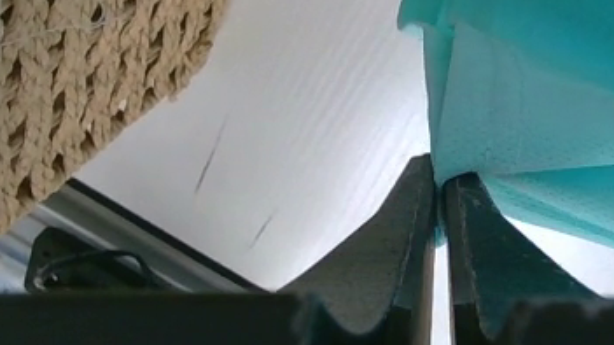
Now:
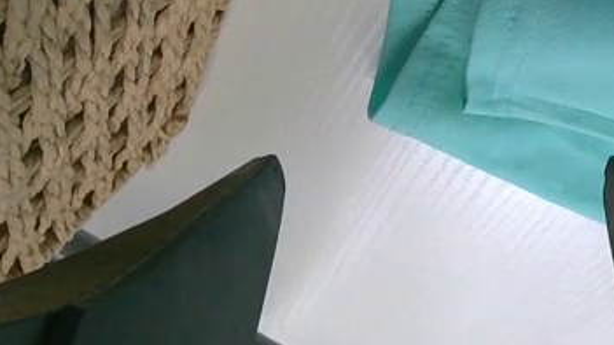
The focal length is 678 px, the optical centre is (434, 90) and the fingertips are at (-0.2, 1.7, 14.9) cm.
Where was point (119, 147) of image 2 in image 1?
[153, 59]
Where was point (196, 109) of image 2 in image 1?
[216, 45]
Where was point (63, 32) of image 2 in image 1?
out of view
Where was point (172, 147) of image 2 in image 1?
[189, 88]
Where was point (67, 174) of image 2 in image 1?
[114, 62]
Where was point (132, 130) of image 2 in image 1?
[166, 41]
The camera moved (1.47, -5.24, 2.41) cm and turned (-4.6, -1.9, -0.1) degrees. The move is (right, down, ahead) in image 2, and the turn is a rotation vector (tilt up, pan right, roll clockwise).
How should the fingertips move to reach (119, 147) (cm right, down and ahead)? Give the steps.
Same point in image 1: (153, 59)
Lens distortion: small
With the camera's turn undone = (153, 59) rotated by (4.6, 1.9, 0.1) degrees = (177, 4)
Shift in y = 4 - 147 = -143 px
Pixels from centre = 4 - 90 = -86 px
Depth = (focal length · move down - pixels from centre · move ahead) / shift = (678 · (-5.24) - (-86) · 2.41) / (-143) = (-3552.72 - (-207.26)) / (-143) = -3345.46 / (-143) = 23.4 cm
Right of the camera = (x - centre x) · depth / focal length = (119 - 434) · 23.4 / 678 = -10.9 cm
Down from the camera = (y - centre y) · depth / focal length = (147 - 90) · 23.4 / 678 = 2.0 cm
Offset = (right, down, depth) - fingertips = (-10.9, 2.0, 23.4) - (-0.2, 1.7, 14.9) = (-10.7, 0.3, 8.5) cm
Would closing now pinch that exact spot? no
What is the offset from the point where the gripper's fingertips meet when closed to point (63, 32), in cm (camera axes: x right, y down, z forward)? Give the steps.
Same point in image 1: out of view, so can't triangulate
Estimated depth ≈ 15.5 cm
Right of the camera = (x - centre x) · depth / focal length = (63 - 434) · 15.5 / 678 = -8.5 cm
Down from the camera = (y - centre y) · depth / focal length = (32 - 90) · 15.5 / 678 = -1.3 cm
Offset = (right, down, depth) - fingertips = (-8.5, -1.3, 15.5) - (-0.2, 1.7, 14.9) = (-8.3, -3.0, 0.6) cm
Would closing now pinch that exact spot? no
